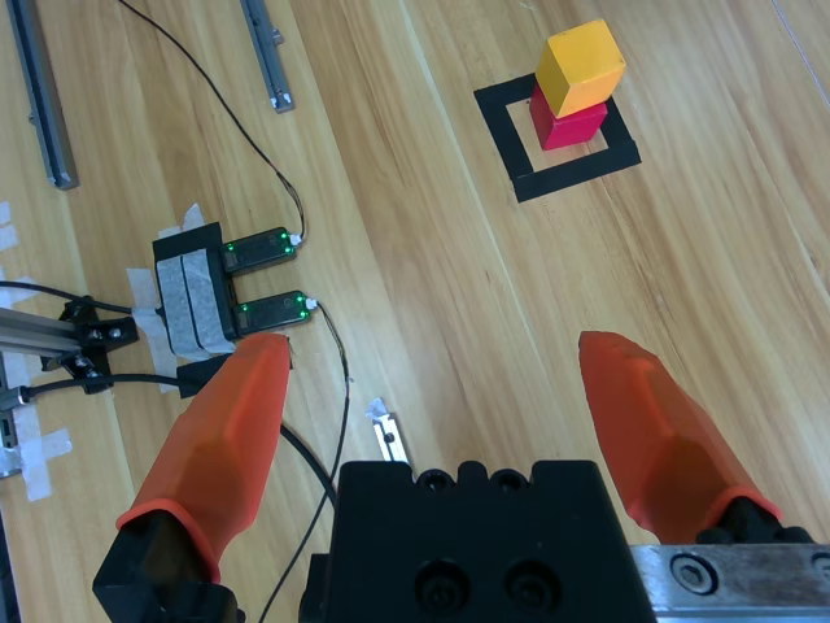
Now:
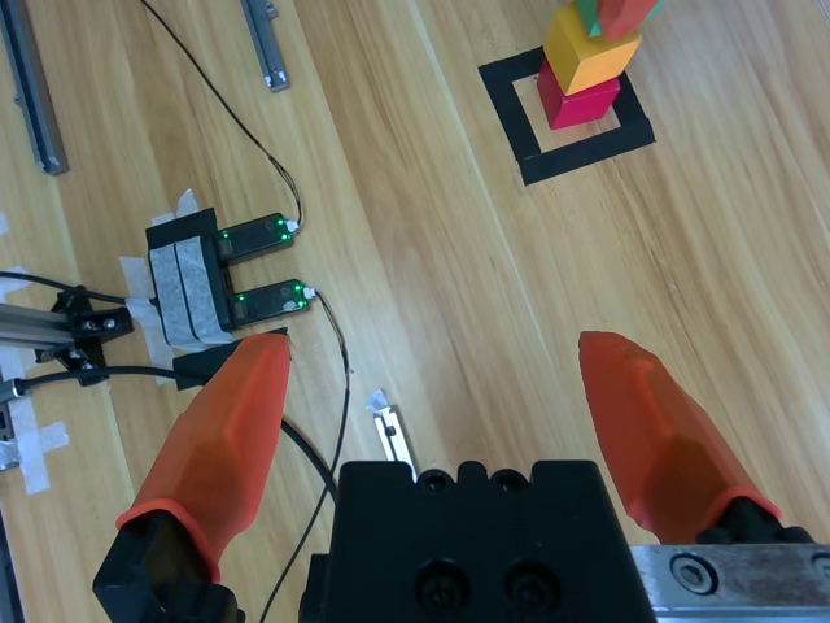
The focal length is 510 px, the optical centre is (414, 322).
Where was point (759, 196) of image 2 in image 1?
[739, 214]
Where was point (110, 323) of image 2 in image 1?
[116, 333]
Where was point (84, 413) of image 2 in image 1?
[88, 420]
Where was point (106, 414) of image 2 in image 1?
[110, 422]
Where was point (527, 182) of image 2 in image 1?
[520, 200]
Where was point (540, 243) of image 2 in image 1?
[533, 257]
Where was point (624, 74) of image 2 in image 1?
[611, 99]
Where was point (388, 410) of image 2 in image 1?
[387, 417]
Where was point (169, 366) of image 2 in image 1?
[173, 374]
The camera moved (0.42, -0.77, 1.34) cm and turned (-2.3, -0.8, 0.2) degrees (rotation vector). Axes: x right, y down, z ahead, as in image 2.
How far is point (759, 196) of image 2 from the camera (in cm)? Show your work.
In image 1: (739, 214)
Lens distortion: small
Corrected for the turn = (739, 214) rotated by (2.3, 0.8, -0.2) degrees = (752, 190)
Shift in x = 752 - 759 = -7 px, too small to triangulate
Estimated depth ≈ 36.3 cm
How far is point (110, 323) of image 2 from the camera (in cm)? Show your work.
In image 1: (116, 333)
Lens distortion: small
Corrected for the turn = (116, 333) rotated by (2.3, 0.8, -0.2) degrees = (126, 314)
Shift in x = 126 - 110 = 16 px
Pixels from centre = 126 - 414 = -288 px
Depth = (focal length × move right - pixels from centre × move ahead) / shift = (510 × 0.42 - (-288) × 1.34) / 16 = (214.2 - (-385.92)) / 16 = 600.12 / 16 = 37.5 cm
